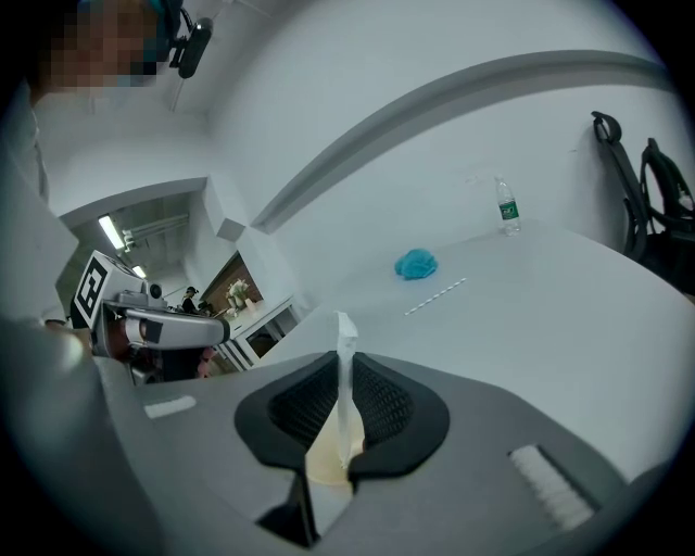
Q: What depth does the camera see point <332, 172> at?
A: Roughly 94.3 centimetres from the viewpoint.
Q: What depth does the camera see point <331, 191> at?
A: Roughly 100.2 centimetres from the viewpoint.
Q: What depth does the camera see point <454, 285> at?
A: Roughly 39.3 centimetres from the viewpoint.
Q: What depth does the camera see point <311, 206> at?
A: Roughly 112.4 centimetres from the viewpoint.
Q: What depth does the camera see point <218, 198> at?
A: Roughly 114.8 centimetres from the viewpoint.
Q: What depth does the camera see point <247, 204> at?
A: Roughly 125.9 centimetres from the viewpoint.
